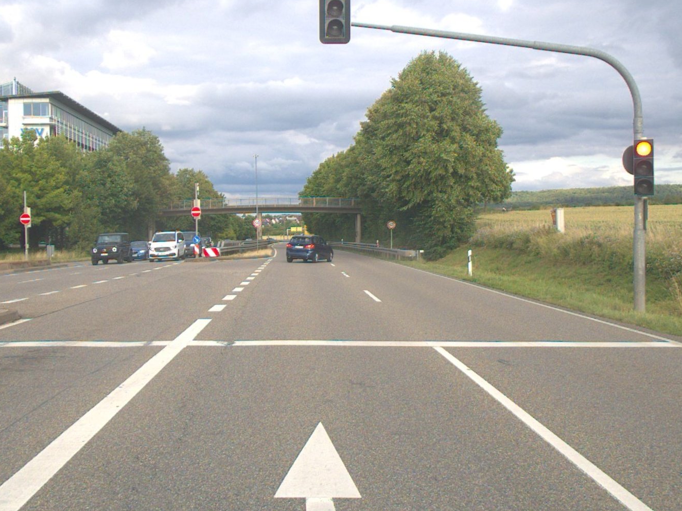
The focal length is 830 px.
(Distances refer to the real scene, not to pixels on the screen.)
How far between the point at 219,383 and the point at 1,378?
2.40 metres

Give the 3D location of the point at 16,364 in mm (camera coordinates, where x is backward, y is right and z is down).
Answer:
(-9784, -3847, 1236)

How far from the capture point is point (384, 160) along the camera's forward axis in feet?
179

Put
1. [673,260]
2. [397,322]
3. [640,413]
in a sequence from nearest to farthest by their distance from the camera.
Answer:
[640,413] < [397,322] < [673,260]

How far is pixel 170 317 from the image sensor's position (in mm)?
15447

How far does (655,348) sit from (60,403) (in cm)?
795

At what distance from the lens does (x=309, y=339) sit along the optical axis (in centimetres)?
1223

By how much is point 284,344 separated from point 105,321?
4.84 metres

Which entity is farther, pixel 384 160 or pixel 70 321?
pixel 384 160

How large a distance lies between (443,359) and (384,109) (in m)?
46.3

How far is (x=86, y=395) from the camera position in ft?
25.8

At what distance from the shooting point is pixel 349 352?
35.7 ft

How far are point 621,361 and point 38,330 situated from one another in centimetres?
900

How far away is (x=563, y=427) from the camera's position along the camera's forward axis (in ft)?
22.3

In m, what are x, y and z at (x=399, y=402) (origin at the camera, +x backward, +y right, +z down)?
(-7.63, 0.53, 1.28)

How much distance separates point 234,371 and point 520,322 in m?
7.28

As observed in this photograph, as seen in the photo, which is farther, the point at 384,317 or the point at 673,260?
the point at 673,260

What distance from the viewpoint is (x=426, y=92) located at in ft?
178

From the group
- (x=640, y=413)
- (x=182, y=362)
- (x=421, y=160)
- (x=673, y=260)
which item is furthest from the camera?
(x=421, y=160)

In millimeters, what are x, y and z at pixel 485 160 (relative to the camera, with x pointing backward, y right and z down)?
(-54847, 9515, -6000)

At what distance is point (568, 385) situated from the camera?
28.5 feet

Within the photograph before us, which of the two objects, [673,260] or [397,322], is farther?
[673,260]

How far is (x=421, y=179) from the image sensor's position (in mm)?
54117
